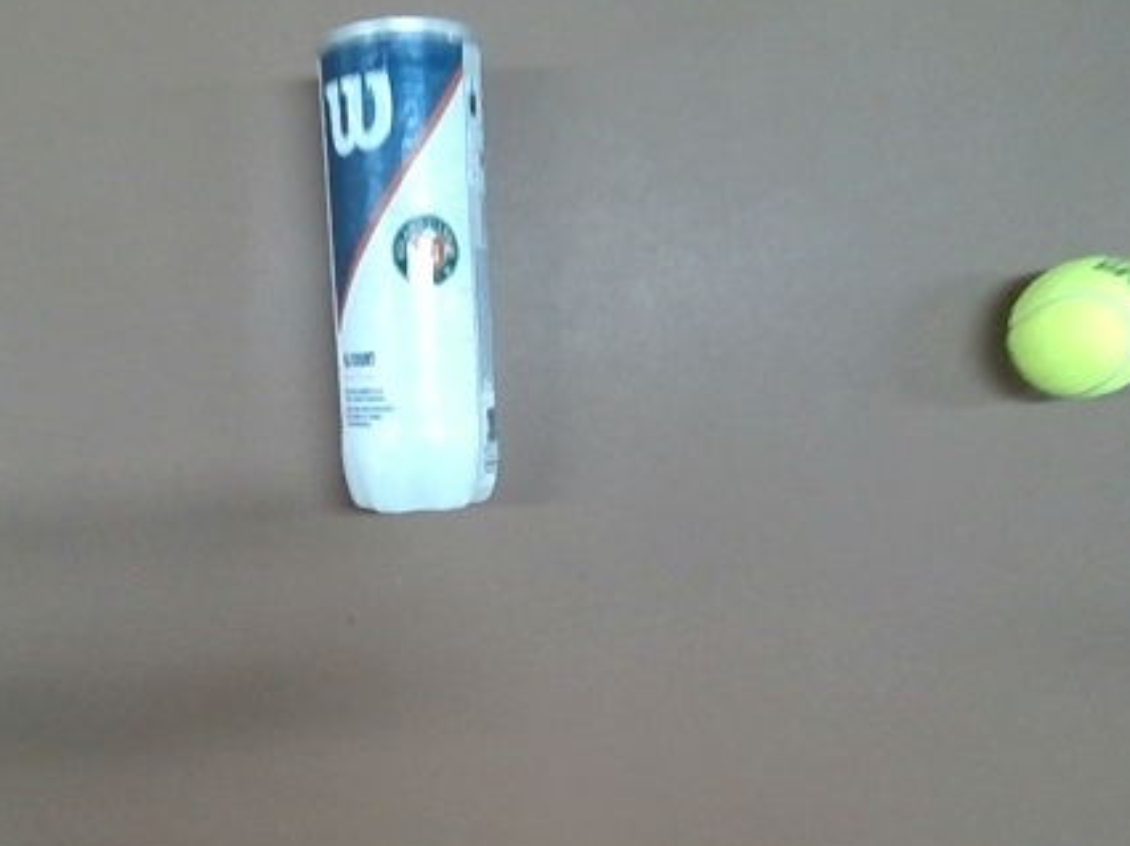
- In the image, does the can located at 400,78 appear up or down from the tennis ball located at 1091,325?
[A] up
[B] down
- [A]
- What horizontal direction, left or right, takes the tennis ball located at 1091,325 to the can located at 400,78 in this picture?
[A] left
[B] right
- [A]
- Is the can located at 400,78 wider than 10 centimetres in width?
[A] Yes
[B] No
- [B]
